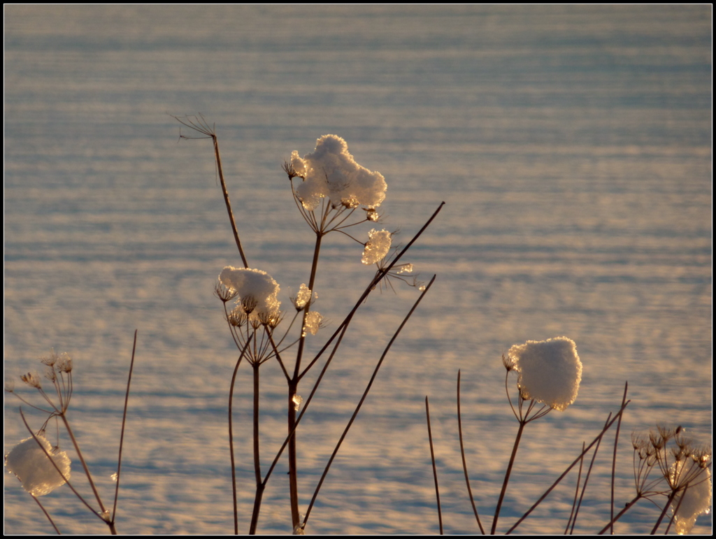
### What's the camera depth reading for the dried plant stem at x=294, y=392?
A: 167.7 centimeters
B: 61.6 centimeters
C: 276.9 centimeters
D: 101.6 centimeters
B

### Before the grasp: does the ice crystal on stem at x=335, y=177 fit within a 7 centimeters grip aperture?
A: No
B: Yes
B

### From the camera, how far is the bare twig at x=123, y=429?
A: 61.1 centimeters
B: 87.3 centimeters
A

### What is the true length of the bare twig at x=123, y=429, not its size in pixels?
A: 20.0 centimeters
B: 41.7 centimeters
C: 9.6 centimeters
C

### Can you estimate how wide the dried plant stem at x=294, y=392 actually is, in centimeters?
0.3 centimeters

